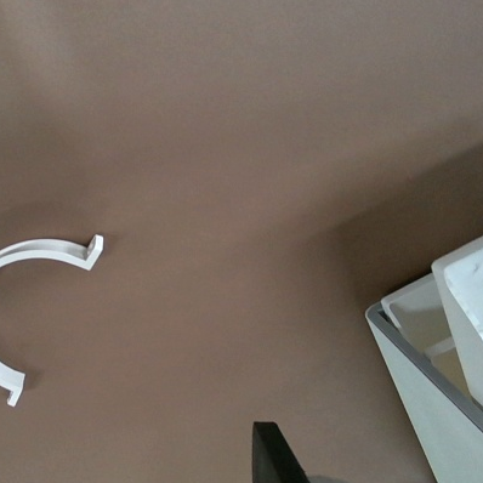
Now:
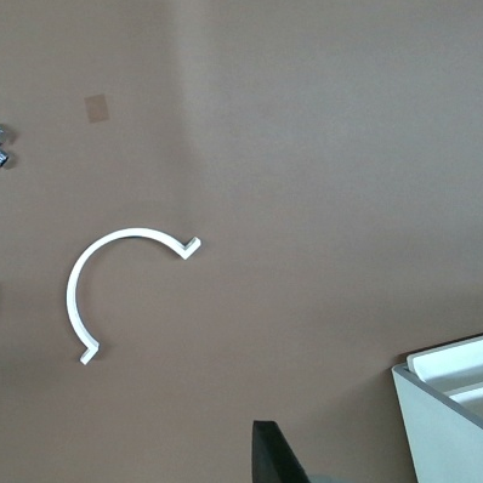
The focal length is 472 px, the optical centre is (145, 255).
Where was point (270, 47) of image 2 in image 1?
out of view
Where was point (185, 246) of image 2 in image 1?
[86, 252]
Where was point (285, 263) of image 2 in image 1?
[218, 232]
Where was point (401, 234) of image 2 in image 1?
[358, 159]
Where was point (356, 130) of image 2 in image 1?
[278, 32]
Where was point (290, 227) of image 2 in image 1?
[214, 188]
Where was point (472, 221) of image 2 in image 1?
[450, 117]
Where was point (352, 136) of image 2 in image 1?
[274, 42]
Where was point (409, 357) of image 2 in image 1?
[384, 300]
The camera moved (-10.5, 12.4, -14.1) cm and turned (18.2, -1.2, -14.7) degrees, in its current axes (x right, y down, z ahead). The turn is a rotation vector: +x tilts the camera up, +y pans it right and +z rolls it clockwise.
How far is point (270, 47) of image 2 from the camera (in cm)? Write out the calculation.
In image 1: out of view, so can't triangulate
Depth ≈ 53.3 cm
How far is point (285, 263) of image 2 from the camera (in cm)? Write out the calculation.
In image 1: (218, 232)
Lens distortion: small
With the camera's turn undone = (218, 232) rotated by (-18.2, 1.2, 14.7) degrees = (215, 406)
Shift in y = 406 - 263 = 143 px
Pixels from centre = 406 - 255 = 151 px
Depth = (focal length · move down - pixels from centre · move ahead) / shift = (472 · 12.4 - 151 · (-14.1)) / 143 = (5852.8 - (-2129.1)) / 143 = 7981.9 / 143 = 55.8 cm
